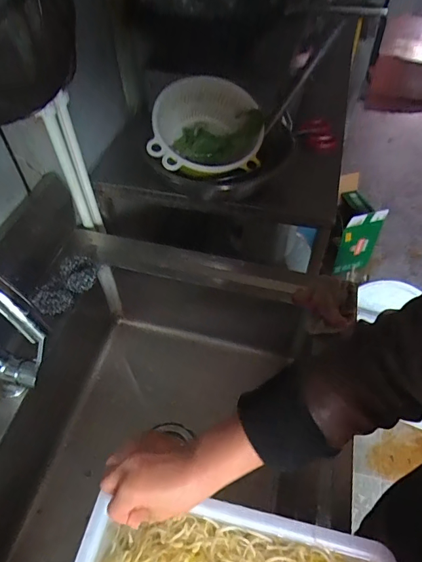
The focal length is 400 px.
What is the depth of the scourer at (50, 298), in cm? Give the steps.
Opposite edges: (31, 300), (73, 300)
Actual span ≈ 7.1 cm
Span in pixels = 73 - 31 = 42 px
Depth = focal length · actual span / span in pixels = 400 · 7.1 / 42 = 67.6 cm
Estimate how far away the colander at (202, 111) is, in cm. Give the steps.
Opposite edges: (151, 125), (264, 125)
Actual span ≈ 21.6 cm
Span in pixels = 264 - 151 = 113 px
Depth = focal length · actual span / span in pixels = 400 · 21.6 / 113 = 76.5 cm
